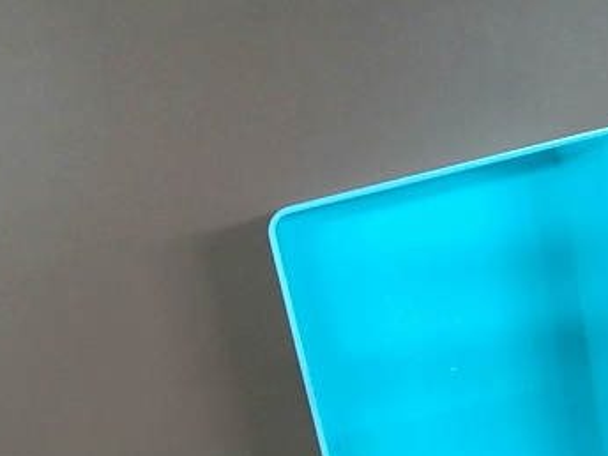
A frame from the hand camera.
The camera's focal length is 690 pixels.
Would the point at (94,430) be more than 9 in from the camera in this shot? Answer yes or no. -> Yes.
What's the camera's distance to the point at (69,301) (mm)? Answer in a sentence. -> The point at (69,301) appears at a camera distance of 504 mm.
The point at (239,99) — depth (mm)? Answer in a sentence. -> The camera is separated from the point at (239,99) by 506 mm.
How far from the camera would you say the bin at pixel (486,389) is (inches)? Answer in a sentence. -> The estimated depth of the bin at pixel (486,389) from the camera is 22 in.
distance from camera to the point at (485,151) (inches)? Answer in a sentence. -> The camera is separated from the point at (485,151) by 21 in.
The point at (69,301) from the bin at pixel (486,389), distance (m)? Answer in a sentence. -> Measured point to point, the point at (69,301) and the bin at pixel (486,389) are 0.33 m apart.
